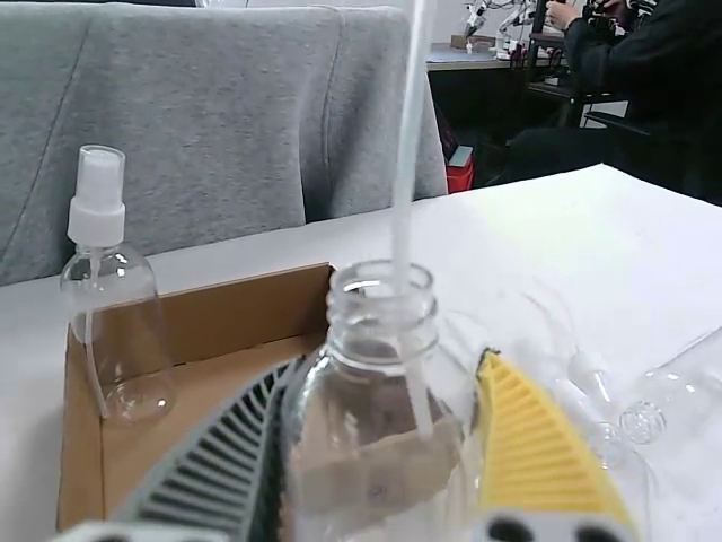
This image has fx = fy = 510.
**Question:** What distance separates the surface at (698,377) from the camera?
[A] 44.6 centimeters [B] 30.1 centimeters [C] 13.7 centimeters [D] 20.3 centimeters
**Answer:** B

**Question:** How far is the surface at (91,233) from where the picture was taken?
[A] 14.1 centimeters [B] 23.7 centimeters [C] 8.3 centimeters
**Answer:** B

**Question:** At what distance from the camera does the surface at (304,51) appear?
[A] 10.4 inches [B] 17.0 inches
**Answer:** B

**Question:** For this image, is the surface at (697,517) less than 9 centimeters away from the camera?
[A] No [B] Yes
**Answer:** A

